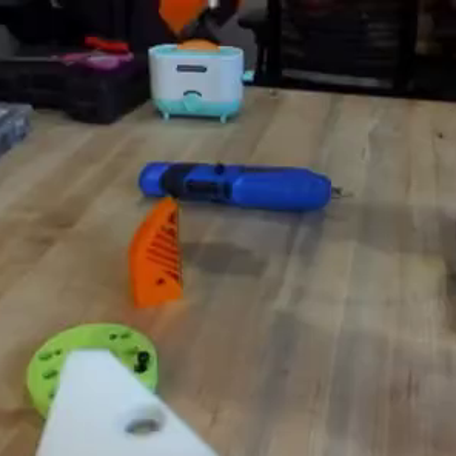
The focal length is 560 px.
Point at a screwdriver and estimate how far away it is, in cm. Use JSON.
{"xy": [236, 187], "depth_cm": 57.8}
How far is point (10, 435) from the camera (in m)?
0.36
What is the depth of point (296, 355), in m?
0.42
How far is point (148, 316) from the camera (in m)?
0.46
